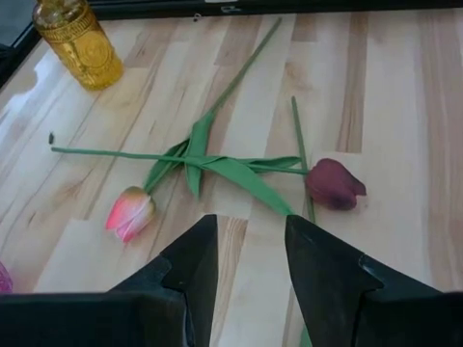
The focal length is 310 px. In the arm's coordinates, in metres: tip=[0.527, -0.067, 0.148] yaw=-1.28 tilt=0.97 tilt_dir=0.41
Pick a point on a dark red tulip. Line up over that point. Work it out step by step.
Dark red tulip: at (334, 187)
Where the gripper would land: (271, 316)
Error right in the picture ≈ 0.057 m
Error up in the picture ≈ 0.085 m
Picture right, in the arm's axes = (cos(yaw), sin(yaw)) = (cos(-1.28), sin(-1.28)) = (0.287, -0.958)
Picture up, in the arm's axes = (-sin(yaw), cos(yaw)) = (0.958, 0.287)
Move = error right × picture right + error up × picture up = 0.057 × (0.287, -0.958) + 0.085 × (0.958, 0.287) = (0.098, -0.030) m
New position = tip + move = (0.527, -0.067) + (0.098, -0.030) = (0.625, -0.097) m
Length of the move = √(0.098² + (-0.030)²) = 0.102 m
Lined up to begin with (within 0.02 m)? 0.102 ≥ 0.02, so no
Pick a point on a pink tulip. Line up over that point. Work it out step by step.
Pink tulip: at (133, 211)
Where the gripper would land: (271, 316)
Error right in the picture ≈ -0.108 m
Error up in the picture ≈ 0.080 m
Picture right, in the arm's axes = (cos(yaw), sin(yaw)) = (cos(-1.28), sin(-1.28)) = (0.287, -0.958)
Picture up, in the arm's axes = (-sin(yaw), cos(yaw)) = (0.958, 0.287)
Move = error right × picture right + error up × picture up = -0.108 × (0.287, -0.958) + 0.080 × (0.958, 0.287) = (0.046, 0.126) m
New position = tip + move = (0.527, -0.067) + (0.046, 0.126) = (0.573, 0.059) m
Length of the move = √(0.046² + 0.126²) = 0.134 m
Lined up to begin with (within 0.02 m)? 0.134 ≥ 0.02, so no
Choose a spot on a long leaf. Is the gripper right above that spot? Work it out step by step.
Long leaf: at (233, 170)
Where the gripper would land: (271, 316)
Error right in the picture ≈ -0.023 m
Error up in the picture ≈ 0.120 m
Picture right, in the arm's axes = (cos(yaw), sin(yaw)) = (cos(-1.28), sin(-1.28)) = (0.287, -0.958)
Picture up, in the arm's axes = (-sin(yaw), cos(yaw)) = (0.958, 0.287)
Move = error right × picture right + error up × picture up = -0.023 × (0.287, -0.958) + 0.120 × (0.958, 0.287) = (0.108, 0.056) m
New position = tip + move = (0.527, -0.067) + (0.108, 0.056) = (0.635, -0.011) m
Length of the move = √(0.108² + 0.056²) = 0.122 m
Lined up (within 0.02 m)? 0.122 ≥ 0.02, so no
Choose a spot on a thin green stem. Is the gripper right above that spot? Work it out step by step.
Thin green stem: at (293, 100)
Where the gripper would land: (271, 316)
Error right in the picture ≈ 0.042 m
Error up in the picture ≈ 0.208 m
Picture right, in the arm's axes = (cos(yaw), sin(yaw)) = (cos(-1.28), sin(-1.28)) = (0.287, -0.958)
Picture up, in the arm's axes = (-sin(yaw), cos(yaw)) = (0.958, 0.287)
Move = error right × picture right + error up × picture up = 0.042 × (0.287, -0.958) + 0.208 × (0.958, 0.287) = (0.211, 0.019) m
New position = tip + move = (0.527, -0.067) + (0.211, 0.019) = (0.738, -0.048) m
Length of the move = √(0.211² + 0.019²) = 0.212 m
Lined up (within 0.02 m)? 0.212 ≥ 0.02, so no
